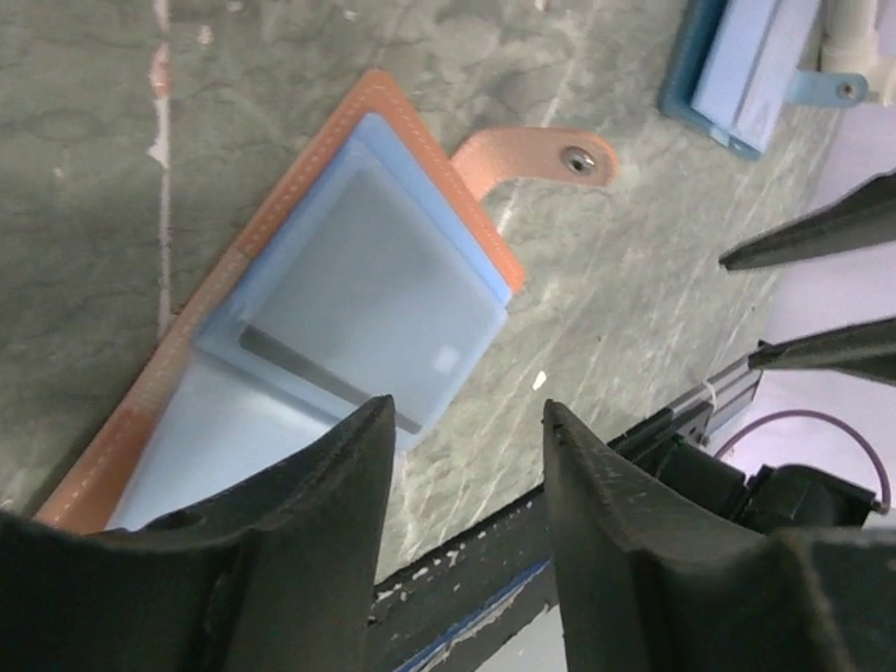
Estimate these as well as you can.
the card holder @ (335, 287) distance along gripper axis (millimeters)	32
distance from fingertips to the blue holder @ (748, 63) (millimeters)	263
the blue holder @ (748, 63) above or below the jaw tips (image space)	above
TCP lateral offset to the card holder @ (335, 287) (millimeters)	left: 36
